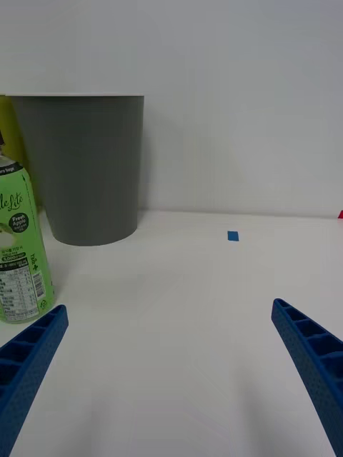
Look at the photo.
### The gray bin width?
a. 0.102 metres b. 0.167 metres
b

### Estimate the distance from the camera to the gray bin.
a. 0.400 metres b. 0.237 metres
a

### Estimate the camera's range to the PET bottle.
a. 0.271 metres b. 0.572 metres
a

